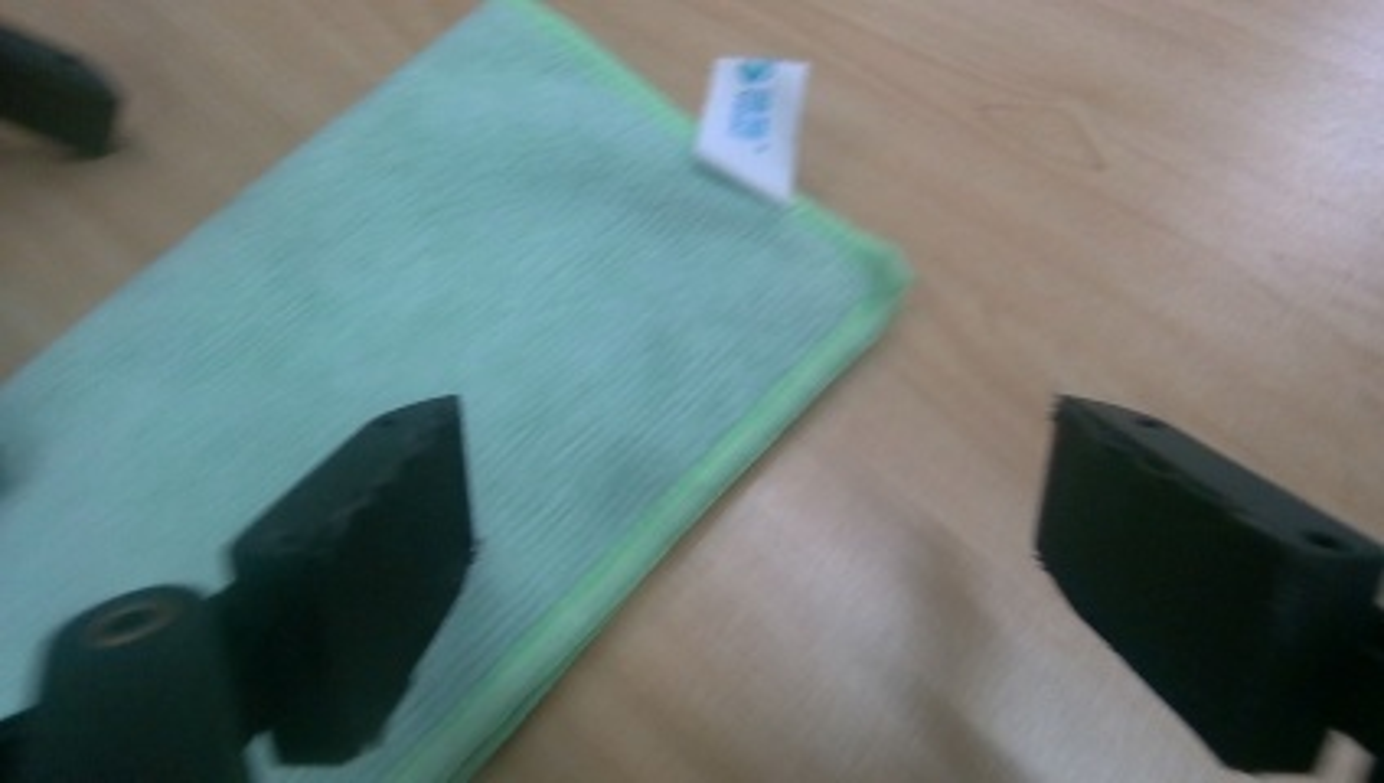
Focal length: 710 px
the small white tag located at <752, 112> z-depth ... 6.0 in
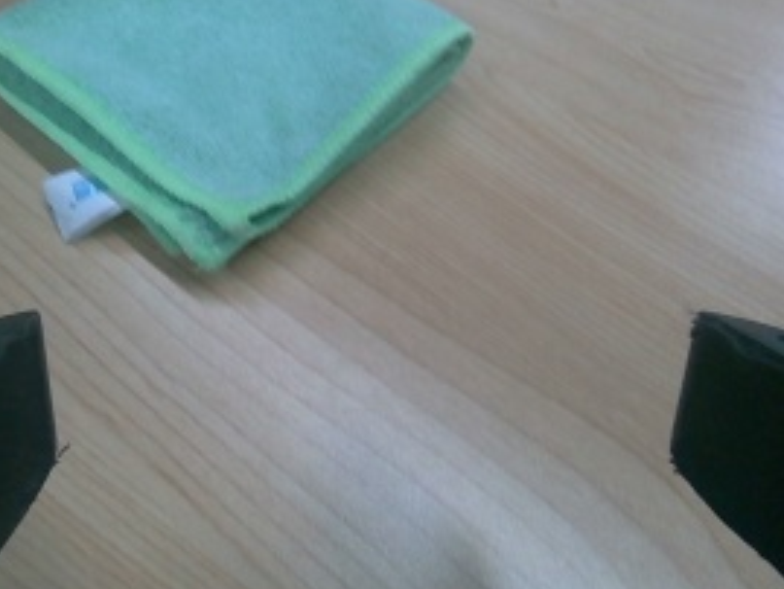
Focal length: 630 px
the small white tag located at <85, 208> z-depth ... 7.3 in
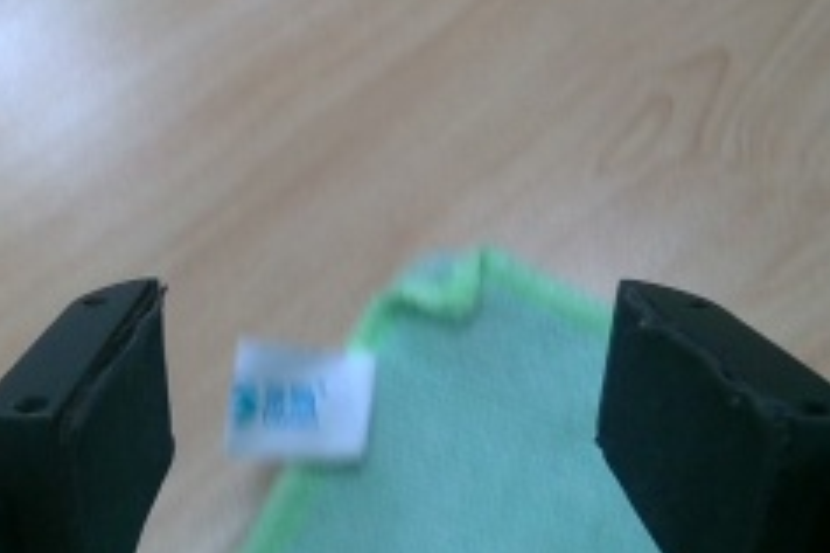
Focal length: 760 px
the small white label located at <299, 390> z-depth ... 6.5 in
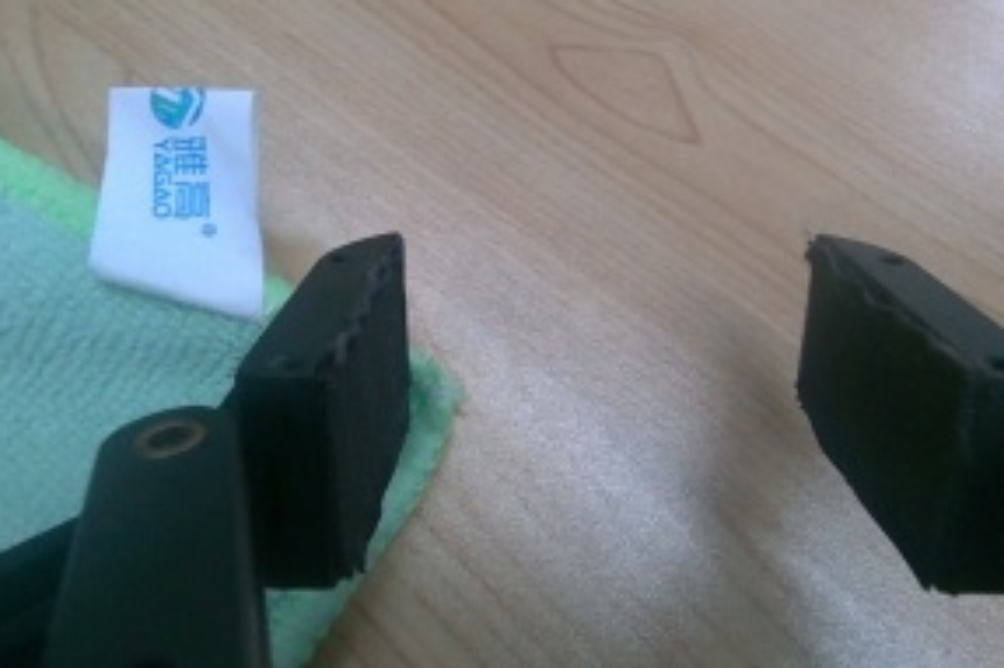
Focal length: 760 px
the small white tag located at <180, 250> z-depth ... 4.3 in
